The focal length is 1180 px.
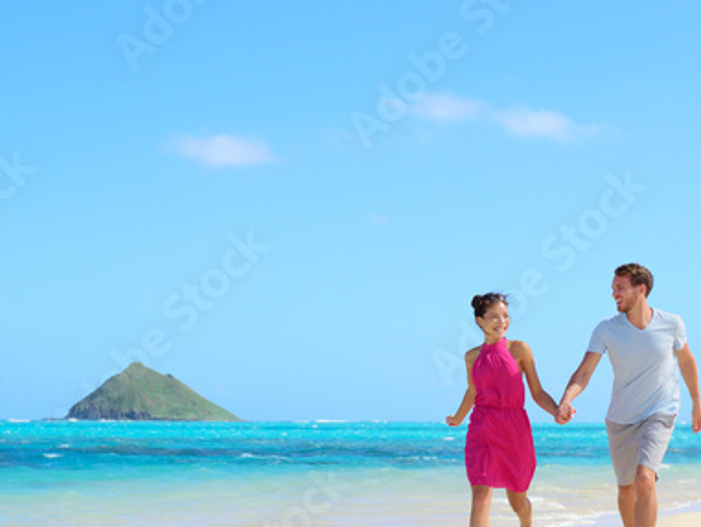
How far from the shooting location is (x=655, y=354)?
7144mm

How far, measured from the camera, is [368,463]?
31.1 meters

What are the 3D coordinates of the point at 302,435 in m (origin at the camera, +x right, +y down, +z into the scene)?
(-3.01, 10.88, 73.19)

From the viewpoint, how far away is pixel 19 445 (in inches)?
1719

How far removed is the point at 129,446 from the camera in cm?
4381

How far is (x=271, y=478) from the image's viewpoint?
23.3 meters

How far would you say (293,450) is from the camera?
41582mm

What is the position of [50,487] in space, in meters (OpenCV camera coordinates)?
(-4.96, 3.71, 19.15)

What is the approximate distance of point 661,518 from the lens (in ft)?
41.4

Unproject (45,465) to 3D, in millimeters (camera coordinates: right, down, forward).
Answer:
(-7461, 4949, 28337)

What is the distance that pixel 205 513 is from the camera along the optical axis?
1385 cm

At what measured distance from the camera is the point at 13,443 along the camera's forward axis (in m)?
46.2
